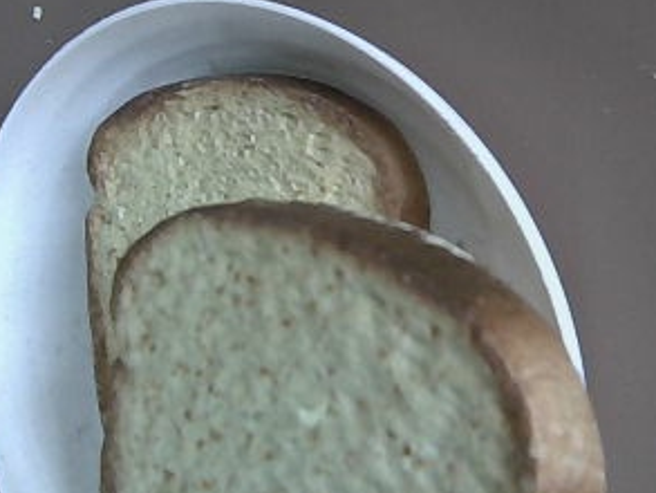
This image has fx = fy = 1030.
- depth to the spot at pixel (419, 328): 14 cm.
- 3D dist the spot at pixel (486, 258) to the round white plate @ (21, 287): 15 cm.
- camera depth of the round white plate @ (21, 287): 33 cm.
